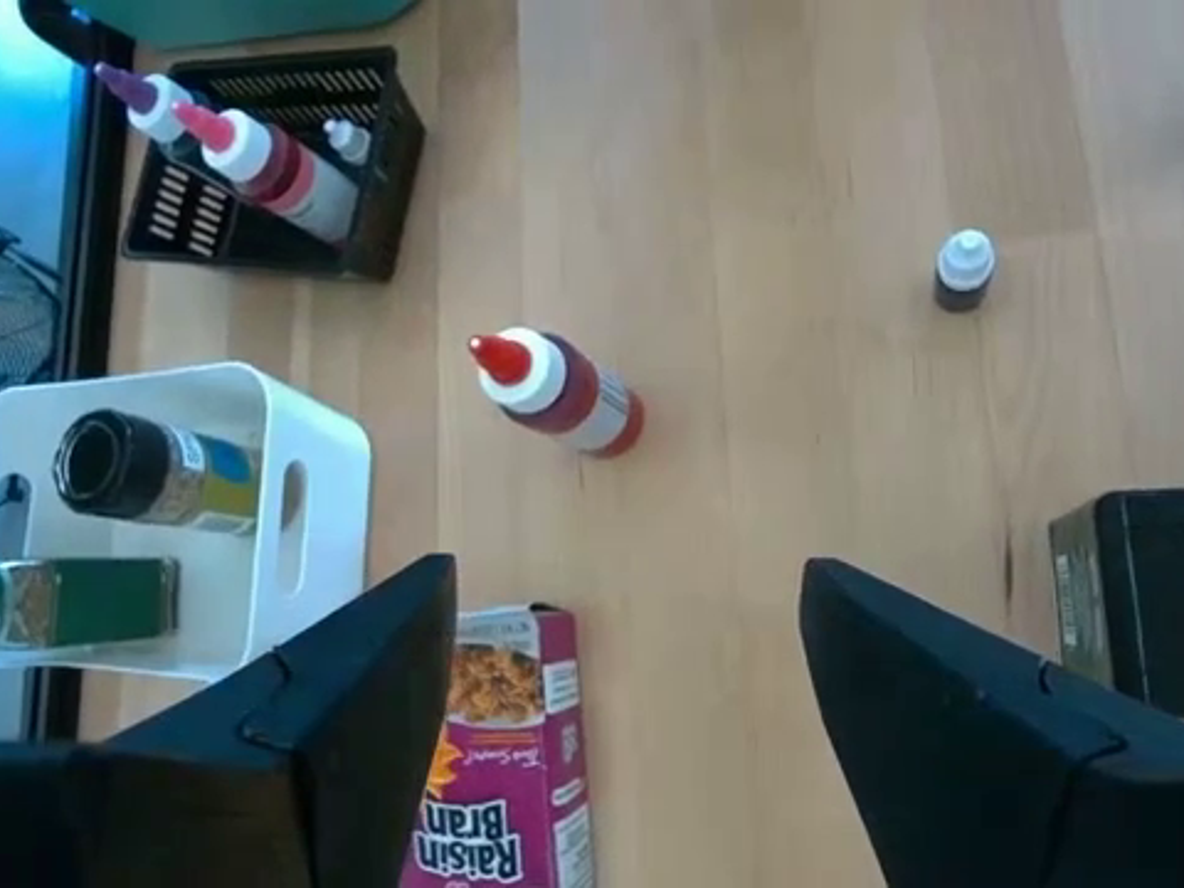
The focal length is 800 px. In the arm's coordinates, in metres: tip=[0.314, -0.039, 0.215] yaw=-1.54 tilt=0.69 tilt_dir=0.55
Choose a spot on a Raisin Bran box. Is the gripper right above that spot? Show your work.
Raisin Bran box: at (504, 812)
Going straight down, the gripper lands at: (799, 628)
Error right in the image ≈ -0.109 m
Error up in the image ≈ -0.069 m
Image right, in the arm's axes = (cos(yaw), sin(yaw)) = (cos(-1.54), sin(-1.54)) = (0.031, -1.000)
Image up, in the arm's axes = (-sin(yaw), cos(yaw)) = (1.000, 0.031)
Move = error right × image right + error up × image up = -0.109 × (0.031, -1.000) + (-0.069) × (1.000, 0.031) = (-0.072, 0.107) m
Goal = tip + move = (0.314, -0.039) + (-0.072, 0.107) = (0.242, 0.068) m
Length of the move = √((-0.072)² + 0.107²) = 0.129 m
Lined up (within 0.02 m)? 0.129 ≥ 0.02, so no
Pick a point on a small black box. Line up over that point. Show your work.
Small black box: at (1155, 603)
Going straight down, the gripper lands at: (799, 628)
Error right in the image ≈ 0.097 m
Error up in the image ≈ 0.003 m
Image right, in the arm's axes = (cos(yaw), sin(yaw)) = (cos(-1.54), sin(-1.54)) = (0.031, -1.000)
Image up, in the arm's axes = (-sin(yaw), cos(yaw)) = (1.000, 0.031)
Move = error right × image right + error up × image up = 0.097 × (0.031, -1.000) + 0.003 × (1.000, 0.031) = (0.006, -0.097) m
Goal = tip + move = (0.314, -0.039) + (0.006, -0.097) = (0.320, -0.136) m
Length of the move = √(0.006² + (-0.097)²) = 0.097 m
Lined up before the move (within 0.02 m)? 0.097 ≥ 0.02, so no
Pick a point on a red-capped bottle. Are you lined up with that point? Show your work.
Red-capped bottle: at (558, 395)
Going straight down, the gripper lands at: (799, 628)
Error right in the image ≈ -0.067 m
Error up in the image ≈ 0.077 m
Image right, in the arm's axes = (cos(yaw), sin(yaw)) = (cos(-1.54), sin(-1.54)) = (0.031, -1.000)
Image up, in the arm's axes = (-sin(yaw), cos(yaw)) = (1.000, 0.031)
Move = error right × image right + error up × image up = -0.067 × (0.031, -1.000) + 0.077 × (1.000, 0.031) = (0.075, 0.069) m
Goal = tip + move = (0.314, -0.039) + (0.075, 0.069) = (0.389, 0.030) m
Length of the move = √(0.075² + 0.069²) = 0.102 m
Lined up (within 0.02 m)? 0.102 ≥ 0.02, so no
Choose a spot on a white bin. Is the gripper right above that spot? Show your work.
White bin: at (262, 580)
Going straight down, the gripper lands at: (799, 628)
Error right in the image ≈ -0.202 m
Error up in the image ≈ 0.019 m
Image right, in the arm's axes = (cos(yaw), sin(yaw)) = (cos(-1.54), sin(-1.54)) = (0.031, -1.000)
Image up, in the arm's axes = (-sin(yaw), cos(yaw)) = (1.000, 0.031)
Move = error right × image right + error up × image up = -0.202 × (0.031, -1.000) + 0.019 × (1.000, 0.031) = (0.013, 0.203) m
Goal = tip + move = (0.314, -0.039) + (0.013, 0.203) = (0.327, 0.164) m
Length of the move = √(0.013² + 0.203²) = 0.203 m
Lined up (within 0.02 m)? 0.203 ≥ 0.02, so no
